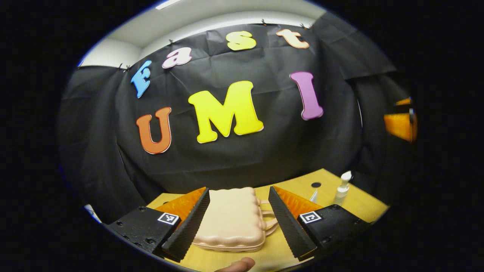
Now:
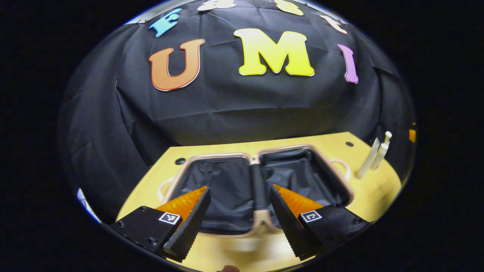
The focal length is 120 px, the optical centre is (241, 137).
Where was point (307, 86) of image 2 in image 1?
[258, 142]
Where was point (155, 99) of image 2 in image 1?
[146, 157]
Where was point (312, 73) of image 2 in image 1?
[261, 127]
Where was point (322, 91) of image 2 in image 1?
[276, 141]
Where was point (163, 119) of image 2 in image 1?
[153, 174]
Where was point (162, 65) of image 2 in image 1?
[146, 131]
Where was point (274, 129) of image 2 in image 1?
[236, 183]
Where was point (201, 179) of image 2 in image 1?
hidden
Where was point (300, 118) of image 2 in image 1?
[257, 171]
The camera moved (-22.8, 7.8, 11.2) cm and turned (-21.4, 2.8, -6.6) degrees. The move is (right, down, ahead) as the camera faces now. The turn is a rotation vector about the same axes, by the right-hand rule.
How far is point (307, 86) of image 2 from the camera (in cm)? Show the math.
In image 1: (258, 142)
Lens distortion: too large to triangulate
Depth ≈ 42.6 cm
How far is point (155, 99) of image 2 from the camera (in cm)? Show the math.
In image 1: (146, 157)
Lens distortion: too large to triangulate
Depth ≈ 45.1 cm
